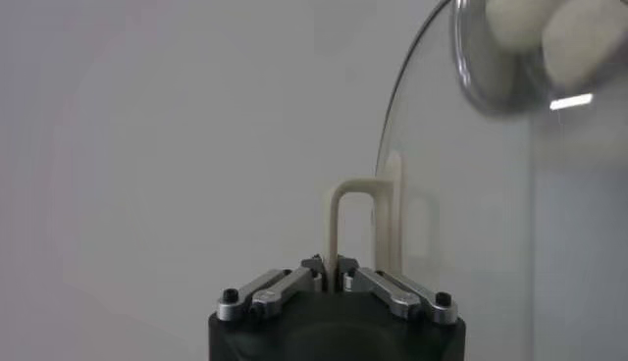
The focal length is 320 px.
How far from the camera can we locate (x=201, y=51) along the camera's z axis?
0.545 m

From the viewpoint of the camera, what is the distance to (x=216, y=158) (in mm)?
557

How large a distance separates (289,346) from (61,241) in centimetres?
63.3

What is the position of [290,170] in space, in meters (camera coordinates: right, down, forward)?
(-0.042, -0.020, 0.553)

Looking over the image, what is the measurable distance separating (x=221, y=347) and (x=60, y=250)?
61.4 centimetres

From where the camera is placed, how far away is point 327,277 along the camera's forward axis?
21.6 centimetres

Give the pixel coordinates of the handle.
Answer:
(357, 221)

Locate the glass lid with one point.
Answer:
(460, 197)

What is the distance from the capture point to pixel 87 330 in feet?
1.886

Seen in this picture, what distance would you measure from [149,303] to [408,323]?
561mm

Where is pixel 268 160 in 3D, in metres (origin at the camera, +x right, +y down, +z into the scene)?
(-0.081, -0.037, 0.554)

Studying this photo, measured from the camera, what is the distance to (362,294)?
0.175m

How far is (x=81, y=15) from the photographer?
551 millimetres

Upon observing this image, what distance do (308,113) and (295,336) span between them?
45.5cm

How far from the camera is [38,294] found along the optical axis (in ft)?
1.889

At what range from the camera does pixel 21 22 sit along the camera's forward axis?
557 millimetres
